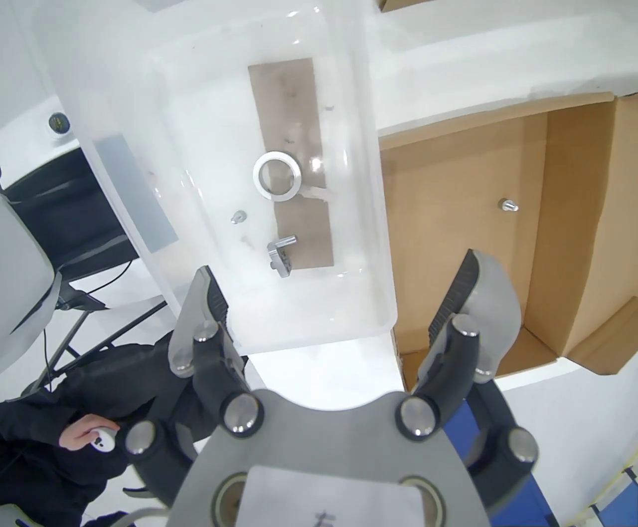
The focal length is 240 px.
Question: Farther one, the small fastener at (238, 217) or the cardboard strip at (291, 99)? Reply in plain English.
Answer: Of the small fastener at (238, 217) and the cardboard strip at (291, 99), the one sitting further away is the small fastener.

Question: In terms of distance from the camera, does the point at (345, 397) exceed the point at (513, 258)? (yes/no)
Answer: Yes

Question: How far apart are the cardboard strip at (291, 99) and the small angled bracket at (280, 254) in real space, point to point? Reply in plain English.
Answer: The 3D distance between the cardboard strip at (291, 99) and the small angled bracket at (280, 254) comes to 16 cm.

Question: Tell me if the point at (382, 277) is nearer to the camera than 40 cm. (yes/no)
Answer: Yes

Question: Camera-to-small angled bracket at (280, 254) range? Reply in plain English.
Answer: From the viewpoint of this photo, the small angled bracket at (280, 254) is 28 cm away.

